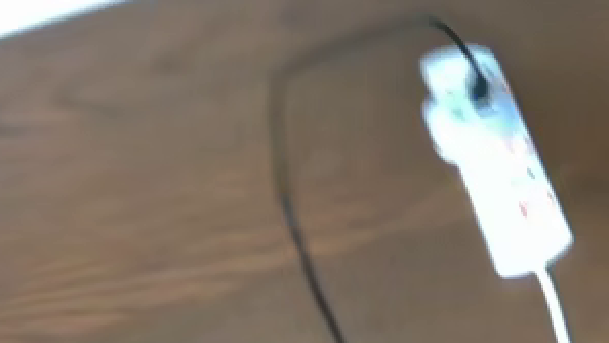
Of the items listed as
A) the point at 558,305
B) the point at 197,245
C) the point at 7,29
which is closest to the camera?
the point at 558,305

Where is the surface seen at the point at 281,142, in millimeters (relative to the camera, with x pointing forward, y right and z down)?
(628, -18, -25)

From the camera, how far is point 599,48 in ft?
1.93

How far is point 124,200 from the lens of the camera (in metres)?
0.64

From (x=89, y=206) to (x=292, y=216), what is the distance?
0.19 m

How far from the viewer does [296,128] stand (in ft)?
2.07

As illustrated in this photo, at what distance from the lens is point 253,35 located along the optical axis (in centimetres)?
69.1

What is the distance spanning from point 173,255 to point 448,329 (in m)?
0.25

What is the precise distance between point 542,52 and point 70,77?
468 mm

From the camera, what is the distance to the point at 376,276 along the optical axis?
54.8 centimetres

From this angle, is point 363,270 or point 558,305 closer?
point 558,305

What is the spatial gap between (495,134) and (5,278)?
0.45m

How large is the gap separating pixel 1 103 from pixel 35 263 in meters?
0.19

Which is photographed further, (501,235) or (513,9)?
(513,9)

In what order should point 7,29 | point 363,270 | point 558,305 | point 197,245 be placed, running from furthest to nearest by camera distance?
1. point 7,29
2. point 197,245
3. point 363,270
4. point 558,305

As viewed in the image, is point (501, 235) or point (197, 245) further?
point (197, 245)

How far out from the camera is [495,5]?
0.64 m

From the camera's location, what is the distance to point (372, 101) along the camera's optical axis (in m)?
0.62

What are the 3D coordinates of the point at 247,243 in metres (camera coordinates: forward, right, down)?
(0.591, -0.048, 0.063)

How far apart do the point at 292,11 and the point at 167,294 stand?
0.999ft

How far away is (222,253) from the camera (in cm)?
59.3

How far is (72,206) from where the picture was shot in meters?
0.65

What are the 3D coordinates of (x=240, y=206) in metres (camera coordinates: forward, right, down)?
(0.609, -0.054, 0.032)
